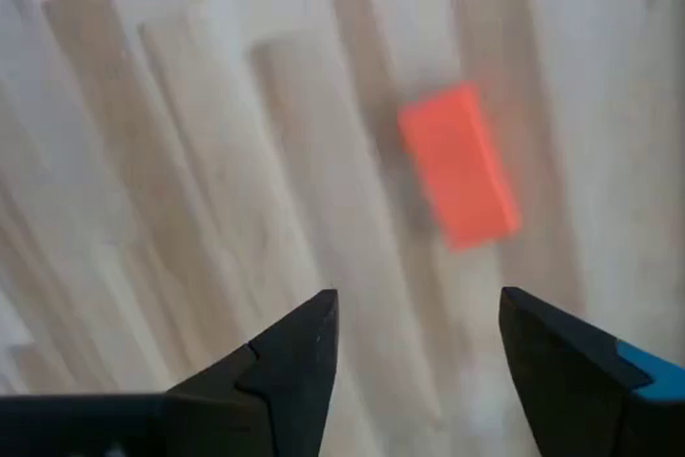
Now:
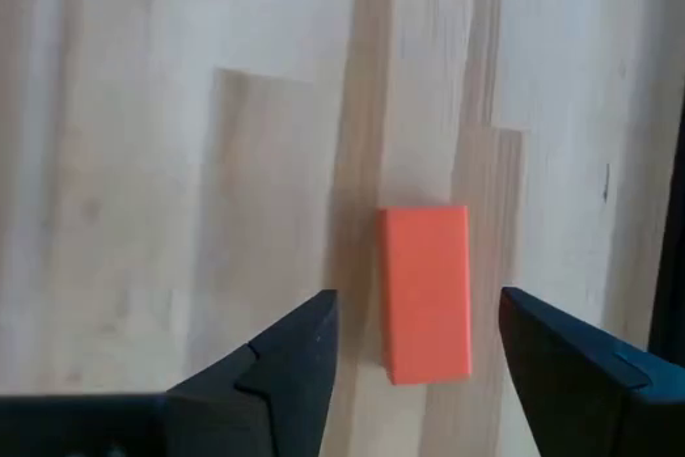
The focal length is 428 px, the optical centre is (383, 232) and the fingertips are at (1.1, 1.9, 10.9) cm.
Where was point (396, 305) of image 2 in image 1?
[428, 186]
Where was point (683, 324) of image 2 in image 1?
out of view
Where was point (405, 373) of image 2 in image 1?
[455, 240]
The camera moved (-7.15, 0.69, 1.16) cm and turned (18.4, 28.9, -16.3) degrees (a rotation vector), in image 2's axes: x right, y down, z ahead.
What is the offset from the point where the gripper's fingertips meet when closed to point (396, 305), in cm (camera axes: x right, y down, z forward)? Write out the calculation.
In image 1: (428, 186)
Lens distortion: small
Corrected for the turn = (428, 186) rotated by (-18.4, -28.9, 16.3) degrees = (193, 310)
Disparity in x = 193 - 396 = -203 px
Pixels from centre = 193 - 383 = -190 px
Depth = (focal length × move right - pixels from centre × move ahead) / disparity = (428 × (-7.15) - (-190) × 1.16) / (-203) = (-3060.2 - (-220.4)) / (-203) = -2839.8 / (-203) = 14.0 cm
Right of the camera = (x - centre x) × depth / focal length = (396 - 383) × 14.0 / 428 = 0.4 cm
Down from the camera = (y - centre y) × depth / focal length = (305 - 232) × 14.0 / 428 = 2.4 cm
From the fingertips = (right, down, depth) - fingertips = (0.4, 2.4, 14.0) - (1.1, 1.9, 10.9) = (-0.7, 0.5, 3.1) cm
Between the fingers? no
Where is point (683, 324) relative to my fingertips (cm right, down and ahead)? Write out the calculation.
In image 1: out of view, so can't triangulate
Depth ≈ 17.8 cm
Right of the camera = (x - centre x) × depth / focal length = (683 - 383) × 17.8 / 428 = 12.5 cm
Down from the camera = (y - centre y) × depth / focal length = (324 - 232) × 17.8 / 428 = 3.8 cm
From the fingertips = (right, down, depth) - fingertips = (12.5, 3.8, 17.8) - (1.1, 1.9, 10.9) = (11.4, 1.9, 6.9) cm
Between the fingers? no
